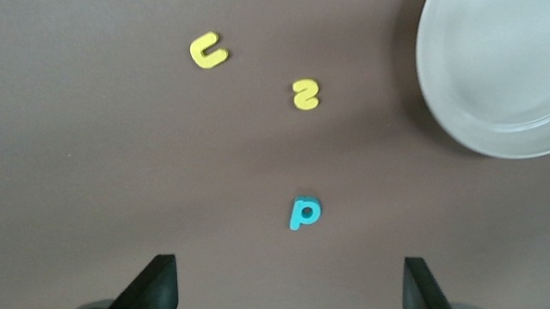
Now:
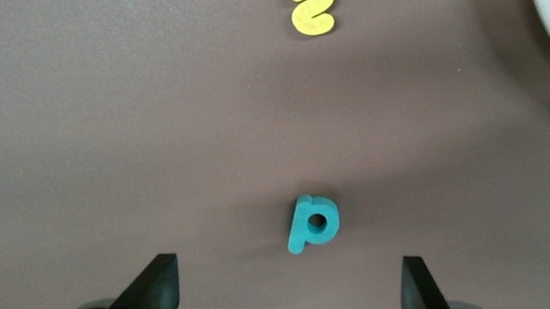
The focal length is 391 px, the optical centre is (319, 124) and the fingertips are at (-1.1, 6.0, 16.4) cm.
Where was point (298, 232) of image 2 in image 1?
[295, 217]
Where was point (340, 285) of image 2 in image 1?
[321, 248]
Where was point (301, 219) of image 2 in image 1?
[297, 210]
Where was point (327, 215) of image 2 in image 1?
[313, 207]
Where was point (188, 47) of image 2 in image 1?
[232, 116]
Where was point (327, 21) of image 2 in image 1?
[314, 101]
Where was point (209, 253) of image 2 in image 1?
[240, 230]
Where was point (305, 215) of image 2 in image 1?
[300, 207]
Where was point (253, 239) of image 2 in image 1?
[268, 221]
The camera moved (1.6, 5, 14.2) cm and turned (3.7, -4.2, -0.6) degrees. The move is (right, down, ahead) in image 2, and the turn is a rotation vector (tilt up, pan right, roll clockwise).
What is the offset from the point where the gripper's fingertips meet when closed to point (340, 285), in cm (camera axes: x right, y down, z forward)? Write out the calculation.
In image 1: (321, 248)
Lens distortion: small
With the camera's turn undone = (321, 248) rotated by (-3.7, 4.2, 0.6) degrees = (349, 277)
Disparity in x = 349 - 340 = 9 px, too small to triangulate
Depth ~ 22.2 cm
Right of the camera = (x - centre x) * depth / focal length = (340 - 319) * 22.2 / 391 = 1.2 cm
Down from the camera = (y - centre y) * depth / focal length = (285 - 124) * 22.2 / 391 = 9.1 cm
Offset = (right, down, depth) - fingertips = (1.2, 9.1, 22.2) - (-1.1, 6.0, 16.4) = (2.3, 3.1, 5.8) cm
Is that point where the fingertips would close? no
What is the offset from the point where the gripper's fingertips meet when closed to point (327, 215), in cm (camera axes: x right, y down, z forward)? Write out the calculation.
In image 1: (313, 207)
Lens distortion: small
With the camera's turn undone = (313, 207) rotated by (-3.7, 4.2, 0.6) degrees = (341, 234)
Disparity in y = 234 - 215 = 19 px
Pixels from centre = 234 - 124 = 110 px
Depth = (focal length * move down - pixels from centre * move ahead) / disparity = (391 * 5 - 110 * 14.2) / 19 = (1955 - 1562) / 19 = 393 / 19 = 20.7 cm
Right of the camera = (x - centre x) * depth / focal length = (327 - 319) * 20.7 / 391 = 0.4 cm
Down from the camera = (y - centre y) * depth / focal length = (215 - 124) * 20.7 / 391 = 4.8 cm
Offset = (right, down, depth) - fingertips = (0.4, 4.8, 20.7) - (-1.1, 6.0, 16.4) = (1.5, -1.2, 4.3) cm
Is that point where the fingertips would close? no
